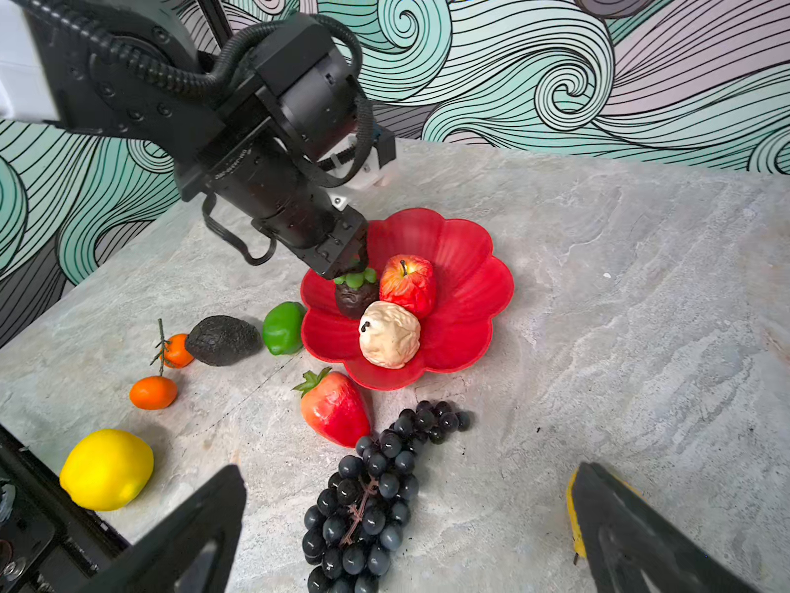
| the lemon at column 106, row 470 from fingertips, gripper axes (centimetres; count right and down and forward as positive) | [-28.2, 19.4, 15.1] |
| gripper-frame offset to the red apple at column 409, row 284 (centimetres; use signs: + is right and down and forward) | [0.5, 7.3, 27.4] |
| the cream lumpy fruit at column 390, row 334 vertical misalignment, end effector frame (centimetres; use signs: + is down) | 9.5 |
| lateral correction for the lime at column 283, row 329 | left |
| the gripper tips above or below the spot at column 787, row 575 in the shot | above |
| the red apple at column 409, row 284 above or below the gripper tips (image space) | above |
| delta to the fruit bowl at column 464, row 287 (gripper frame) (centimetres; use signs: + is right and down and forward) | [7.7, 10.0, 32.3] |
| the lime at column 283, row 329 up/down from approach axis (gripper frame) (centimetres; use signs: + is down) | 12.6 |
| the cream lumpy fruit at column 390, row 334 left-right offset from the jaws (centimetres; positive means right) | -1.4 |
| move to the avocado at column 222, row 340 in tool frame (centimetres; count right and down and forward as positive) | [-21.5, 13.6, 26.7] |
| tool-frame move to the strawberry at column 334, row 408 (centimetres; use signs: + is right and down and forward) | [-6.9, 15.3, 18.1] |
